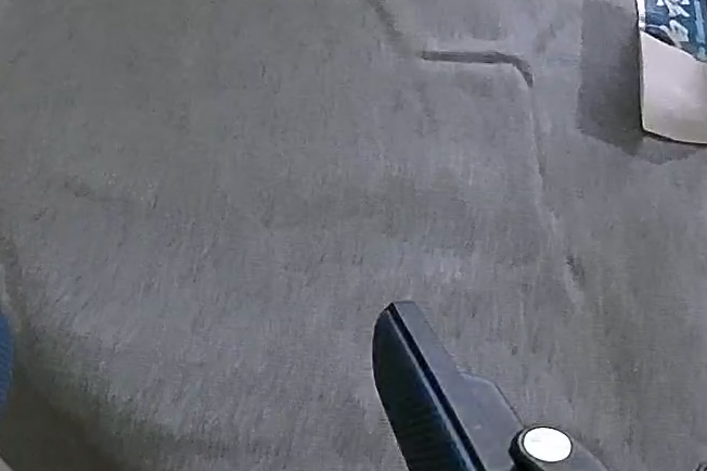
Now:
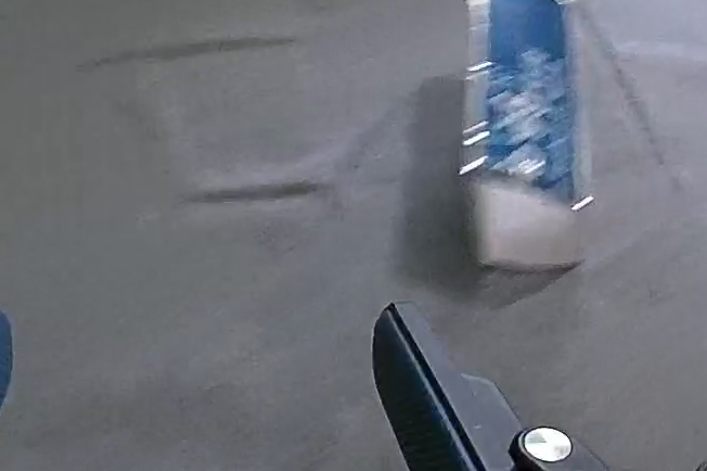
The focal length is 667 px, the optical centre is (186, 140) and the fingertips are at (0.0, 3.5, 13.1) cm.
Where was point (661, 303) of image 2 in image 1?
out of view
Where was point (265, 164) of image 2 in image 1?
[473, 39]
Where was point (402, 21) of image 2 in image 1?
out of view
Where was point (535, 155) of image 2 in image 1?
[687, 28]
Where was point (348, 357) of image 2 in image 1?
[546, 181]
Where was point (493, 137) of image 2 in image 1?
[656, 12]
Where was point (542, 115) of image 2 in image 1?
[689, 4]
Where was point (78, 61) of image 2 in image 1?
out of view
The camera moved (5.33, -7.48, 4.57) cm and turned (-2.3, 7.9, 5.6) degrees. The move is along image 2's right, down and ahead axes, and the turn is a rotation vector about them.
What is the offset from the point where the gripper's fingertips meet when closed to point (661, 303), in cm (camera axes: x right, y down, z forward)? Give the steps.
In image 1: out of view, so can't triangulate
Depth by eye ≈ 20.0 cm
Right of the camera ≈ 18.0 cm
Down from the camera ≈ 6.2 cm
From the fingertips = (right, down, depth) − fingertips = (18.0, 6.2, 20.0) − (0.0, 3.5, 13.1) = (18.0, 2.7, 6.9) cm
Between the fingers? no
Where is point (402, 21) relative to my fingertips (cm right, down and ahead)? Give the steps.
In image 1: out of view, so can't triangulate
Depth by eye ≈ 28.0 cm
Right of the camera ≈ 9.5 cm
Down from the camera ≈ -5.3 cm
From the fingertips = (right, down, depth) − fingertips = (9.5, -5.3, 28.0) − (0.0, 3.5, 13.1) = (9.5, -8.8, 14.9) cm
Between the fingers? no
